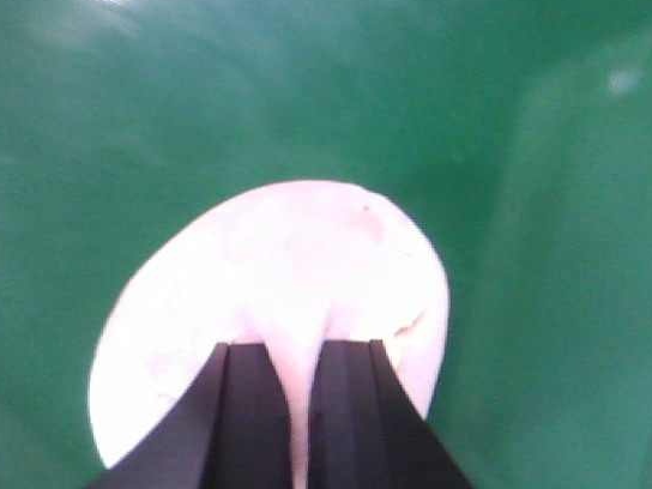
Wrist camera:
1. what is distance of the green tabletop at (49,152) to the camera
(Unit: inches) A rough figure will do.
Estimated at 7 in.
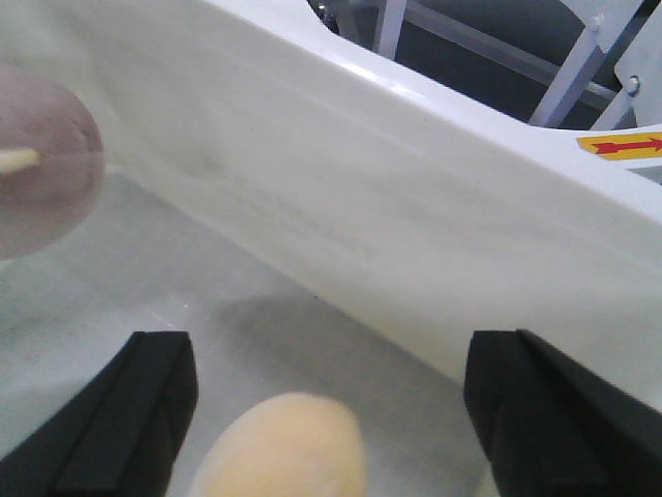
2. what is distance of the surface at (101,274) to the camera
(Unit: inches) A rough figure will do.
Estimated at 14 in.
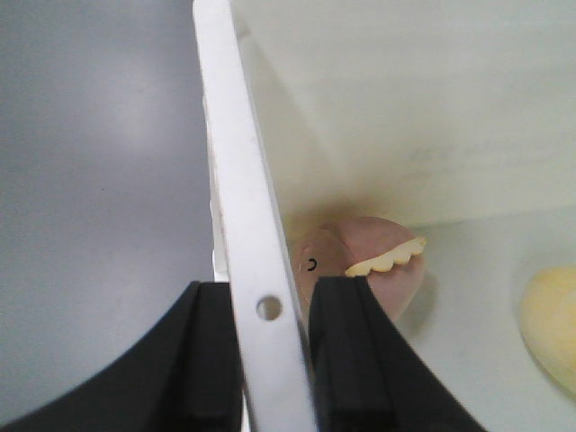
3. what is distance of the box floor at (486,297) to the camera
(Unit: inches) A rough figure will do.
Estimated at 16 in.
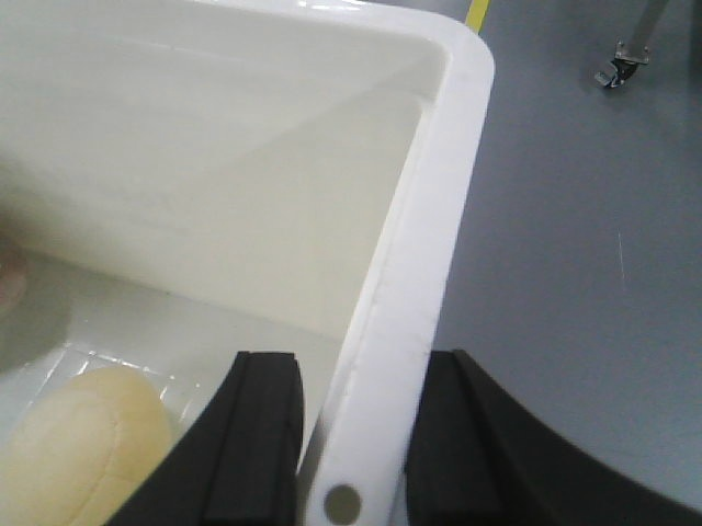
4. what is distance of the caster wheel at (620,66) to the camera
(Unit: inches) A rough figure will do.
Estimated at 68 in.
